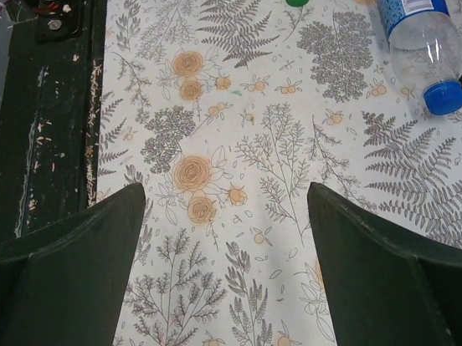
**Looking at a transparency of this image from its reverse side, is the bottle at (424,41) to the right or left?**
left

**Going by the picture, should the blue cap at (444,95) be shifted right or left to make it more off-centre?**
right

